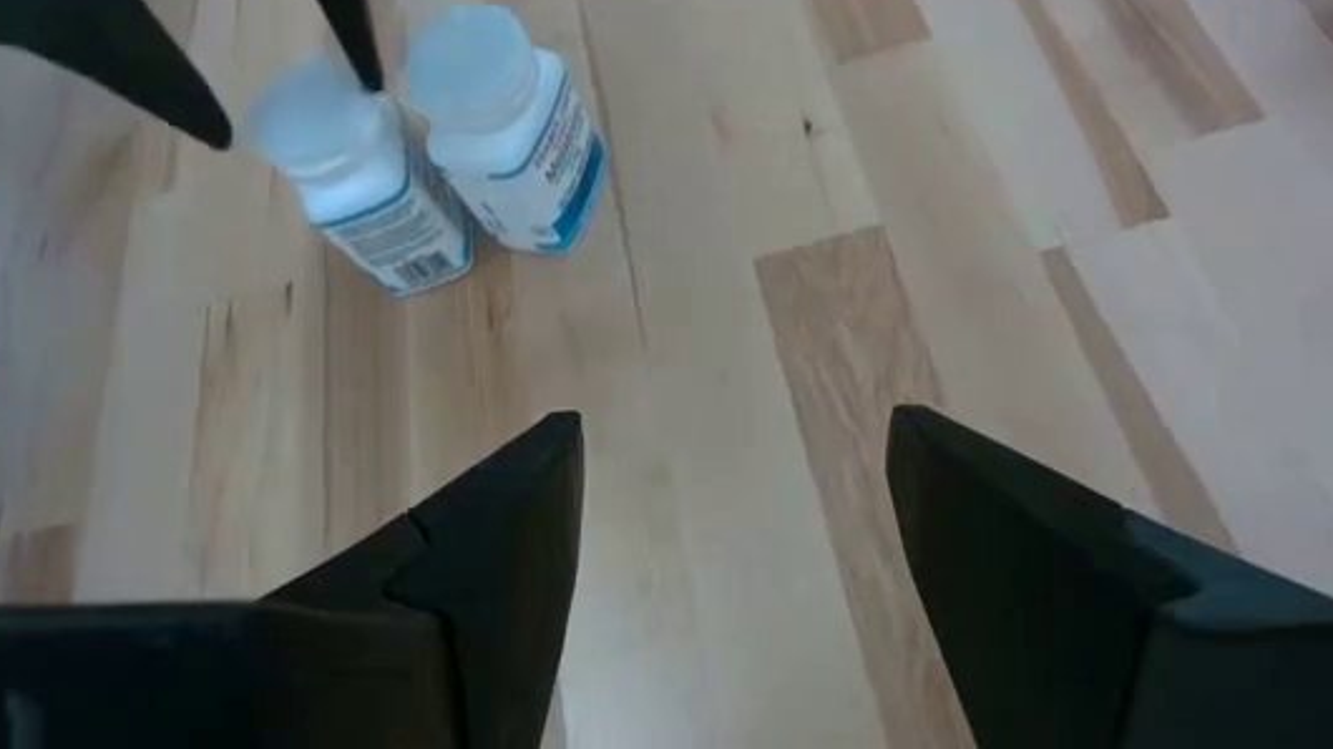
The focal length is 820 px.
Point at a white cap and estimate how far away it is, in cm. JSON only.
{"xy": [469, 69], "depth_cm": 24.1}
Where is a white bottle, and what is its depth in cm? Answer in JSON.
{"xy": [514, 144], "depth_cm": 25.4}
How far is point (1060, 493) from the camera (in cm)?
7.8
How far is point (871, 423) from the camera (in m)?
0.252
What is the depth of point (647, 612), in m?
0.241
